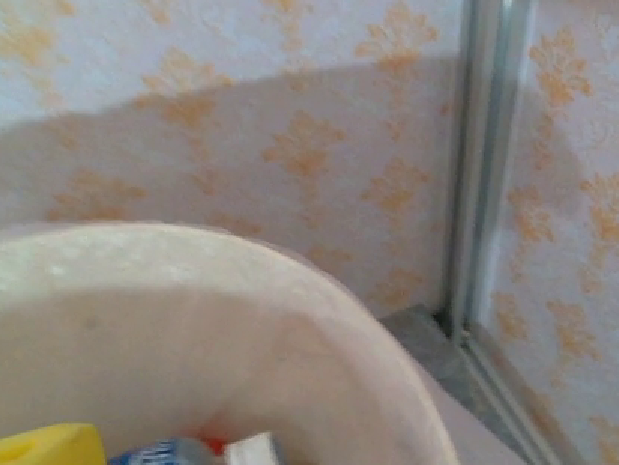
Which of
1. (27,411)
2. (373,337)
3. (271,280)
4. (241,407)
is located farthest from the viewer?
(241,407)

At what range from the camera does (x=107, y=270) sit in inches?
10.49

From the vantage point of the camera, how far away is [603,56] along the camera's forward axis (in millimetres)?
315

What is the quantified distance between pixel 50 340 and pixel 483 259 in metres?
0.362

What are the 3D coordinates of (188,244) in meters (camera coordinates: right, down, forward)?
(-0.050, 0.005, 0.253)

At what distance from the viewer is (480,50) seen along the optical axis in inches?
14.93

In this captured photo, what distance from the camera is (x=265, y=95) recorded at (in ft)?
1.254

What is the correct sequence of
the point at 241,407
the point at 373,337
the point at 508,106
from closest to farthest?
the point at 373,337 < the point at 241,407 < the point at 508,106

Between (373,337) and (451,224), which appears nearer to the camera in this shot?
(373,337)

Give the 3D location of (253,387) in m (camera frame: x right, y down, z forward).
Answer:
(-0.028, 0.079, 0.304)

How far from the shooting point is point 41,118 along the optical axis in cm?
34.5

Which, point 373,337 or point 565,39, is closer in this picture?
point 373,337

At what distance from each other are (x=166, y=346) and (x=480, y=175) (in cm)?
27.4

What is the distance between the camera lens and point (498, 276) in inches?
20.45

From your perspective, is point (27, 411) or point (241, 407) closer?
point (27, 411)

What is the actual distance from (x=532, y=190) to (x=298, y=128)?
179mm

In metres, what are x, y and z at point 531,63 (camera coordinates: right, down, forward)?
(0.148, -0.113, 0.380)

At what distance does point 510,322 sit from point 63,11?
42.4cm

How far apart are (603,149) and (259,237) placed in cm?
25.2

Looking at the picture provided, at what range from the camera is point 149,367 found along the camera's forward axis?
305 mm

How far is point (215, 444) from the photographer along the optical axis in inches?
13.29

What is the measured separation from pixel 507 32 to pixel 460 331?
31.5 cm

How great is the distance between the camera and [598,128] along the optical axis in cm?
33.7
